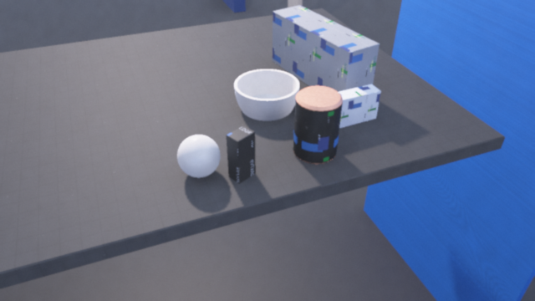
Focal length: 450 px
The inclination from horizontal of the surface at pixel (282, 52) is 90°.
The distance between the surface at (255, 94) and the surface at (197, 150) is 28.3 cm.
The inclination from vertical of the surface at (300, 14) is 90°.
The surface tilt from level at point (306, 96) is 0°.
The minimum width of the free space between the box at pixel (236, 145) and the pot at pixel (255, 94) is 13.1 cm.
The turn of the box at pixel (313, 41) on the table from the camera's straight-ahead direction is 33°.
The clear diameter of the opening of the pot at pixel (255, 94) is 11.5 cm.
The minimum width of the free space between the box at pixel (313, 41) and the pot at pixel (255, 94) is 6.0 cm.
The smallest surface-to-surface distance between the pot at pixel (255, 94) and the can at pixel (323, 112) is 7.0 cm.
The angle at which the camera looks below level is 37°.
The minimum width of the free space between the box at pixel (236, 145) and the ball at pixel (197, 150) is 1.4 cm.
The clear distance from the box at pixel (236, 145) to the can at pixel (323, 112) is 7.8 cm.
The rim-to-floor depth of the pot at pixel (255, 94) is 4.8 cm.
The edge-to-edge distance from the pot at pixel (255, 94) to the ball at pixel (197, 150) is 13.5 cm.
